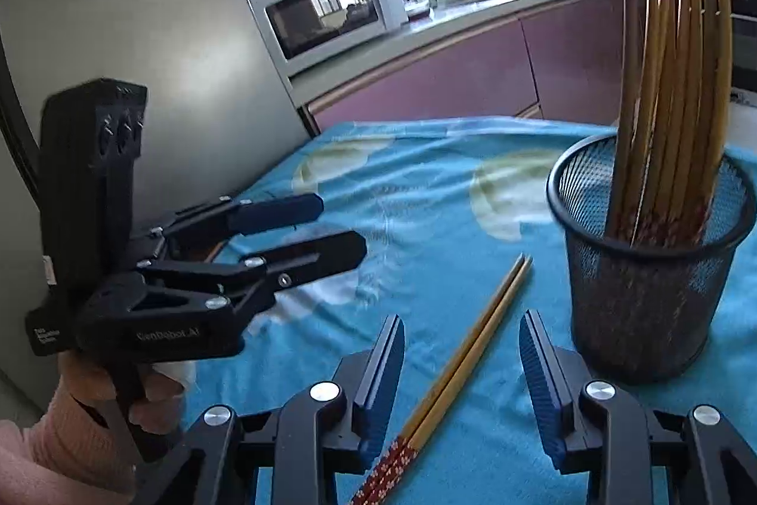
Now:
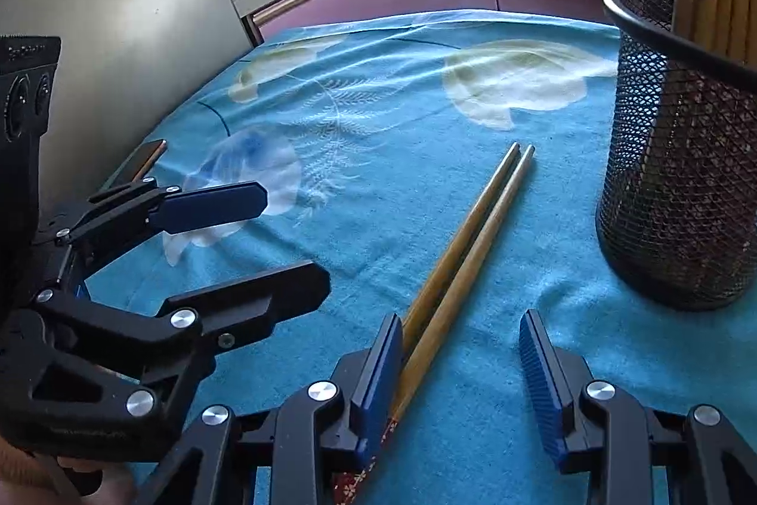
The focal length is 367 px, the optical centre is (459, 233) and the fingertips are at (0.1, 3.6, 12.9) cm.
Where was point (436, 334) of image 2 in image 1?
[448, 396]
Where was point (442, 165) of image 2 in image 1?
[464, 272]
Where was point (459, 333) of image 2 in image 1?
[466, 397]
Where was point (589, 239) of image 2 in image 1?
[564, 332]
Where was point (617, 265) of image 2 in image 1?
[581, 351]
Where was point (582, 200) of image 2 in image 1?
[563, 300]
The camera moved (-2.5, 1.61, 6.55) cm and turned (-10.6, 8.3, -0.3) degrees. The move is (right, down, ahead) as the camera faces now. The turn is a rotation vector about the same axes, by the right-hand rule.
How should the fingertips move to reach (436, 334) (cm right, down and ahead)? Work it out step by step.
In image 1: (448, 396)
Lens distortion: small
Without the rotation = (448, 396) rotated by (10.6, -8.3, 0.3) degrees = (396, 322)
Parallax in x = 396 - 436 = -40 px
Pixels from centre = 396 - 459 = -63 px
Depth = (focal length × move right - pixels from centre × move ahead) / parallax = (367 × (-2.5) - (-63) × 6.55) / (-40) = (-917.5 - (-412.65)) / (-40) = -504.85 / (-40) = 12.6 cm
Right of the camera = (x - centre x) × depth / focal length = (436 - 459) × 12.6 / 367 = -0.8 cm
Down from the camera = (y - centre y) × depth / focal length = (334 - 233) × 12.6 / 367 = 3.5 cm
From the fingertips = (right, down, depth) - fingertips = (-0.8, 3.5, 12.6) - (0.1, 3.6, 12.9) = (-0.9, -0.1, -0.3) cm
Between the fingers? yes
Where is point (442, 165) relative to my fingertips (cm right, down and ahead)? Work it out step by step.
In image 1: (464, 272)
Lens distortion: small
Without the rotation = (464, 272) rotated by (10.6, -8.3, 0.3) degrees = (410, 204)
Parallax in y = 204 - 165 = 39 px
Pixels from centre = 204 - 233 = -29 px
Depth = (focal length × move down - pixels from centre × move ahead) / parallax = (367 × 1.61 - (-29) × 6.55) / 39 = (590.87 - (-189.95)) / 39 = 780.82 / 39 = 20.0 cm
Right of the camera = (x - centre x) × depth / focal length = (442 - 459) × 20.0 / 367 = -0.9 cm
Down from the camera = (y - centre y) × depth / focal length = (165 - 233) × 20.0 / 367 = -3.7 cm
From the fingertips = (right, down, depth) - fingertips = (-0.9, -3.7, 20.0) - (0.1, 3.6, 12.9) = (-1.0, -7.3, 7.1) cm
Between the fingers? no
